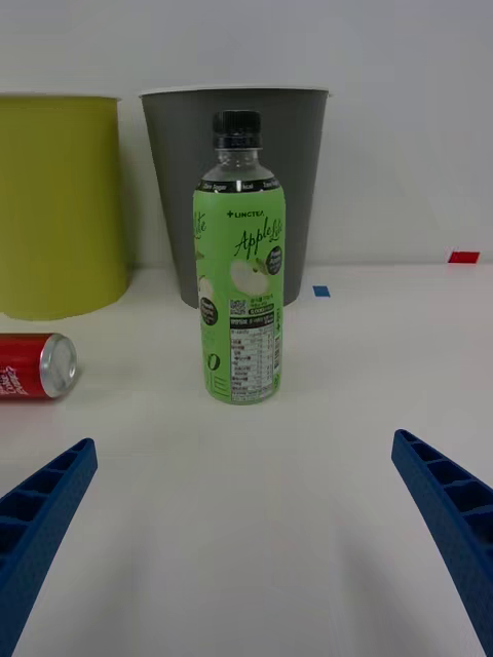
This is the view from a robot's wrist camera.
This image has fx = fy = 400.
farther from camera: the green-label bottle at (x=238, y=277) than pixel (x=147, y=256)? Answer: No.
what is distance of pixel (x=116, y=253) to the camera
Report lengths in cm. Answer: 50.2 centimetres.
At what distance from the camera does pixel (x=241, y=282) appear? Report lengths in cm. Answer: 27.4 centimetres.
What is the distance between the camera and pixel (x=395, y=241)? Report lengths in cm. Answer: 61.3 centimetres.
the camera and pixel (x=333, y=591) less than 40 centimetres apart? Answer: Yes.
